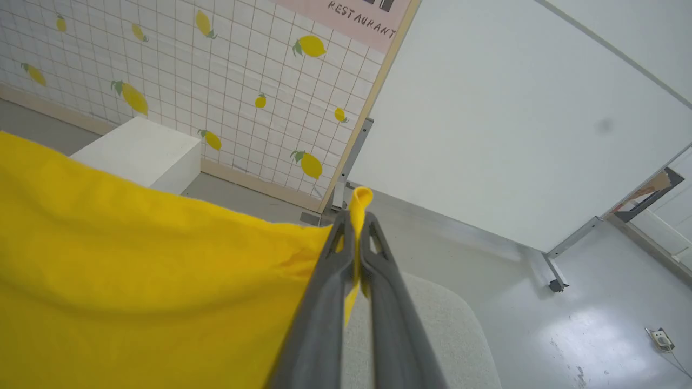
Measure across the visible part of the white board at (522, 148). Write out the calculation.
Physical size ≈ 87.0 cm
Endpoints: (492, 232), (569, 24)
Size in pixels = √((569 − 492)² + (232 − 24)²) = 222 px
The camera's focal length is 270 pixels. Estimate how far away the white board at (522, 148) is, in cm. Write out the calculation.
Depth = focal length × physical size ÷ size in pixels = 270 × 87.0 ÷ 222 = 105.8 cm
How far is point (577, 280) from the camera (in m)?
1.405
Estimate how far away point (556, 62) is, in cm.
82.4
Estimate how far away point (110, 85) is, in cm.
81.4
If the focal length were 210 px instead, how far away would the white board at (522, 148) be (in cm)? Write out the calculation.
Depth = focal length × physical size ÷ size in pixels = 210 × 87.0 ÷ 222 = 82.3 cm
